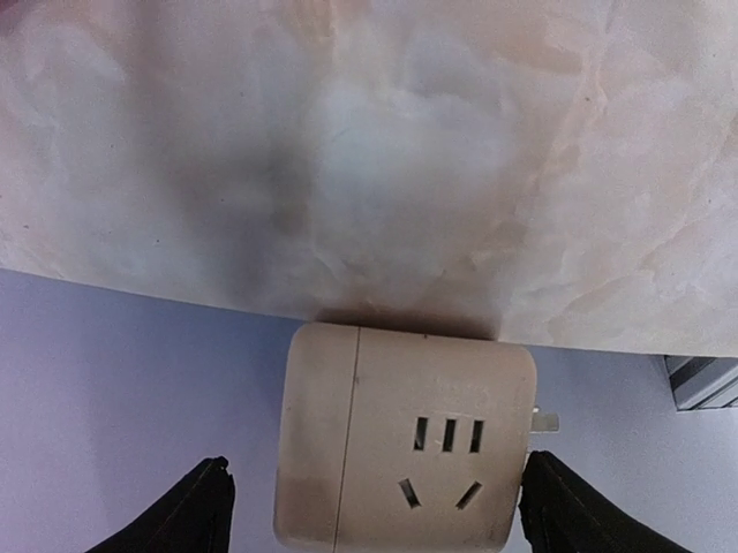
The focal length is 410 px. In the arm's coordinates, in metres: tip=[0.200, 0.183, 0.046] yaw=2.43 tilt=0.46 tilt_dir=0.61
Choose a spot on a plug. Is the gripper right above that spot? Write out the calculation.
Plug: pixel (404, 440)
Where the gripper would land: (389, 343)
Offset right in the picture ≈ 0.006 m
Offset up in the picture ≈ 0.019 m (measured in the arm's xy plane; from this camera angle, the point appears below the landing spot)
Picture right, in the arm's axes = (cos(yaw), sin(yaw)) = (cos(2.43), sin(2.43)) = (-0.757, 0.653)
Picture up, in the arm's axes = (-sin(yaw), cos(yaw)) = (-0.653, -0.757)
Move = offset right * picture right + offset up * picture up = 0.006 * (-0.757, 0.653) + 0.019 * (-0.653, -0.757) = (-0.017, -0.010) m
New position = tip + move = (0.200, 0.183) + (-0.017, -0.010) = (0.183, 0.173) m
Distance to move = sqrt((-0.017)^2 + (-0.010)^2) = 0.01972 m
Lined up (within 0.02 m)? 0.01972 < 0.02, so yes
